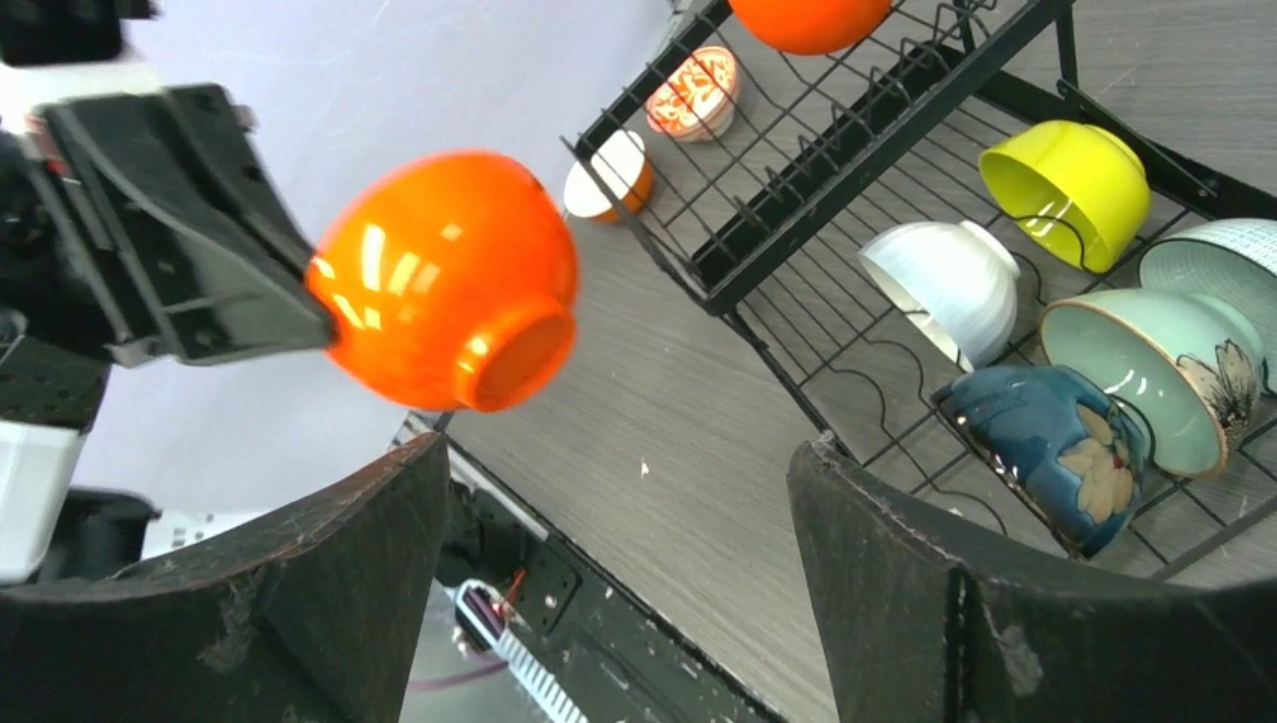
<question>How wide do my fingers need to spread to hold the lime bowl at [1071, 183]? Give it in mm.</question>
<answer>97 mm.</answer>
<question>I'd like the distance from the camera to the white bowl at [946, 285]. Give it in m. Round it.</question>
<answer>0.41 m.</answer>
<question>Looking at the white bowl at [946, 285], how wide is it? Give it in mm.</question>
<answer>99 mm.</answer>
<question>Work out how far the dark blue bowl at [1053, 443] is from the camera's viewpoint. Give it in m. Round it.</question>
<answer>0.33 m.</answer>
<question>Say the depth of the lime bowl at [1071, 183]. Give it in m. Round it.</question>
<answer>0.39 m.</answer>
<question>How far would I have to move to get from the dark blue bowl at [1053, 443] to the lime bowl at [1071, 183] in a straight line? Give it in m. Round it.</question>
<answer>0.17 m.</answer>
